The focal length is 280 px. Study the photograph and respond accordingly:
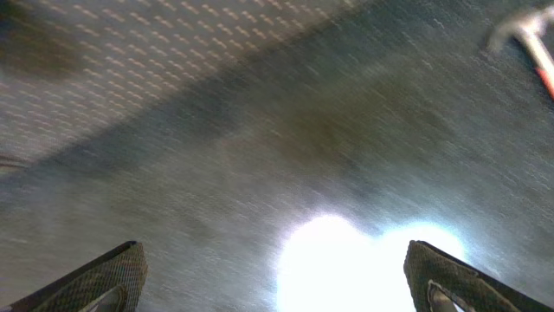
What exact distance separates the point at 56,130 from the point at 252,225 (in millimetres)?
258

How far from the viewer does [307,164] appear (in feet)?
0.965

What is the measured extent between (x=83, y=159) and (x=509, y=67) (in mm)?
493

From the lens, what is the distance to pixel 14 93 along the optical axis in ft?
0.861

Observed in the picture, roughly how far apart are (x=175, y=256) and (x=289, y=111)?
0.212 m

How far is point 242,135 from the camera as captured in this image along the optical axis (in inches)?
12.50

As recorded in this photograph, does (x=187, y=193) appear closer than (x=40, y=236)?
Yes

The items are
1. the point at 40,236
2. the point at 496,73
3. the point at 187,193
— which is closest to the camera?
the point at 496,73

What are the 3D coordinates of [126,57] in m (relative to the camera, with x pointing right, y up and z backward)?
(-0.139, 0.095, -0.263)

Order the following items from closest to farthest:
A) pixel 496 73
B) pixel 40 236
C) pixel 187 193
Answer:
1. pixel 496 73
2. pixel 187 193
3. pixel 40 236

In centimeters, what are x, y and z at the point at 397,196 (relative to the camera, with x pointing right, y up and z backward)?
(11.6, -3.5, -26.7)

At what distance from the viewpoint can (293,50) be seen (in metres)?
0.307

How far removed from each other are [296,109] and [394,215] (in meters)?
0.143

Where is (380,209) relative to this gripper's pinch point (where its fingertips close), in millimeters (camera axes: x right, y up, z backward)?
(100, -18, -171)

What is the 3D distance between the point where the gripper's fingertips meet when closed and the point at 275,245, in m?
0.206

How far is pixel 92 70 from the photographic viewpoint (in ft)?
0.873

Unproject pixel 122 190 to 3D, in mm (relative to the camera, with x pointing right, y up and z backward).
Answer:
(-194, -40, -359)

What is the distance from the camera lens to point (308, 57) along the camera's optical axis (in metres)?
0.301

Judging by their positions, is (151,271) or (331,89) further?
(151,271)

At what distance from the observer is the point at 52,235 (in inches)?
15.29

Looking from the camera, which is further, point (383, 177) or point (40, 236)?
point (40, 236)

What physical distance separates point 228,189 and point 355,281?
0.161 metres

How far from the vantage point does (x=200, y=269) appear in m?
0.319

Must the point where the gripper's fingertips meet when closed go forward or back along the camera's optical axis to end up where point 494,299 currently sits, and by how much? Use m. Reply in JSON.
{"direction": "back", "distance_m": 0.037}

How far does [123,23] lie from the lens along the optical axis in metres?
0.229

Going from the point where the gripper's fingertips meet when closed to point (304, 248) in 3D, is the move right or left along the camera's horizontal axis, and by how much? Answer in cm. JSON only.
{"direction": "right", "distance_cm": 2.9}

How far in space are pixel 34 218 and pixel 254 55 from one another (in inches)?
15.32
